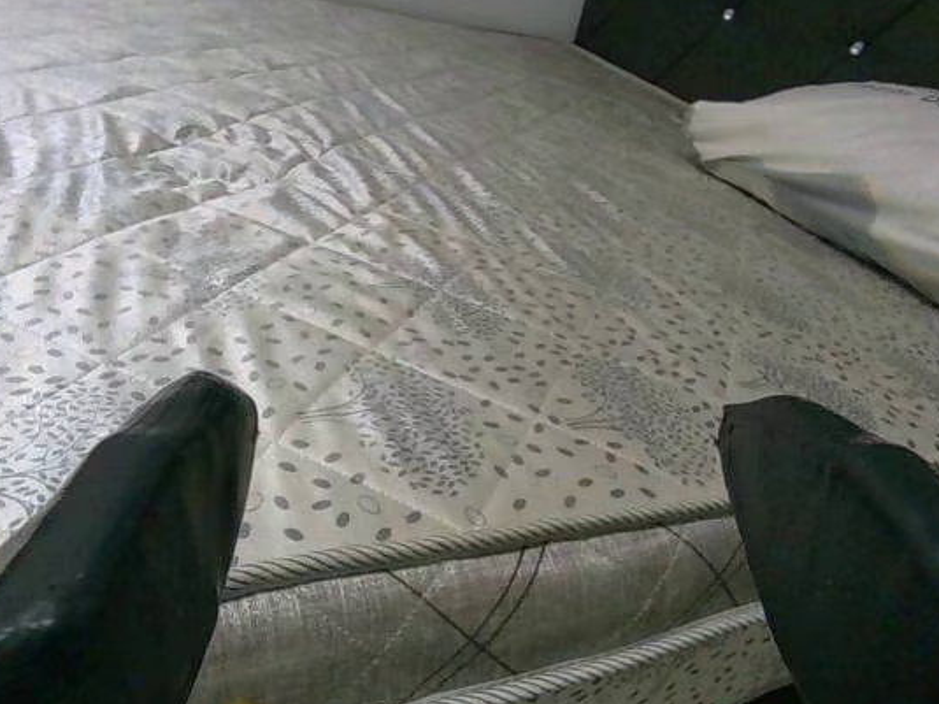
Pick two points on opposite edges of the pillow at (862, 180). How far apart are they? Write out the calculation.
Actual size ≈ 21.0 cm
Edge pixels: (828, 237), (917, 88)
Size in the image = √((917 − 828)² + (237 − 88)²) = 174 px
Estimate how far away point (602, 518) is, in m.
0.34
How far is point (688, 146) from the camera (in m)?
1.08
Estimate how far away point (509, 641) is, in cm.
31.4
